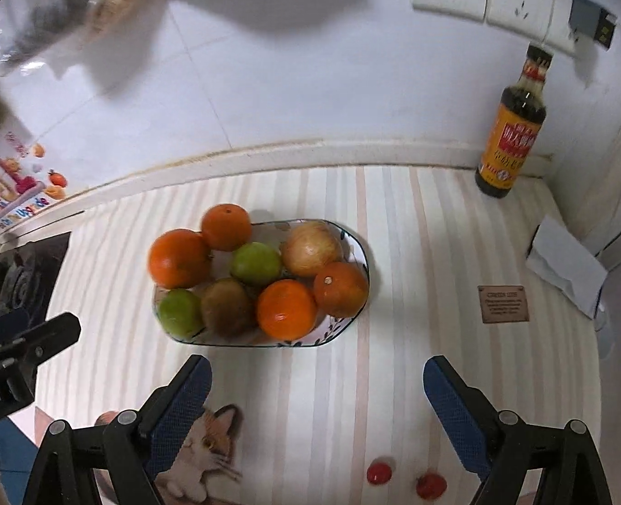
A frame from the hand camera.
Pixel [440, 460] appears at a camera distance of 0.219 metres.
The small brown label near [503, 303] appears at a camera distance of 0.293 metres.
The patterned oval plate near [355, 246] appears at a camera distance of 0.331 metres.
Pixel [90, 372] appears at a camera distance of 0.325 metres.
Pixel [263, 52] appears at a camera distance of 0.281 metres.
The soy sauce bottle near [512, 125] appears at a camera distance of 0.260 metres.
